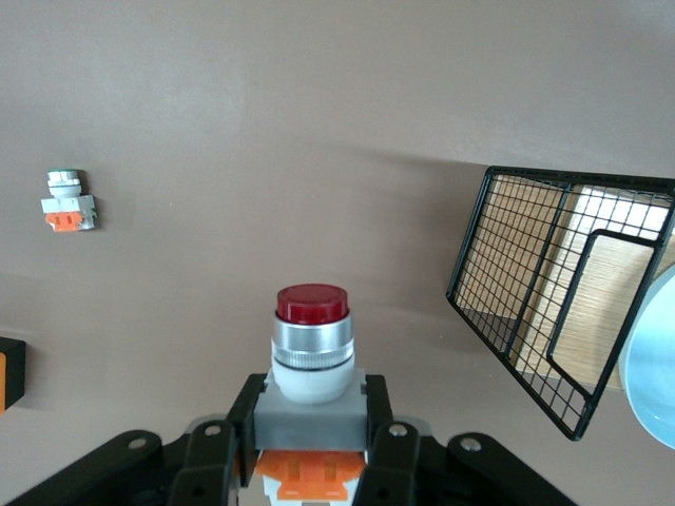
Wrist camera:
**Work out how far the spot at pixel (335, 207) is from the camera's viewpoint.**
0.448 m

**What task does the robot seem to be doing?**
Picking up or moving a push button

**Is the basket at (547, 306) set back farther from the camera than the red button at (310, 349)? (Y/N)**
Y

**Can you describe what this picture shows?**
A black gripper holds a push button with a red cap above a plain grey surface, with a black wire basket, a light blue round item and some smaller parts around it.

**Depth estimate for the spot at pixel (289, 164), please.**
0.436 m

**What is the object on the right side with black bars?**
It is a black wire basket.

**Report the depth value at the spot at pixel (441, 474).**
0.105 m

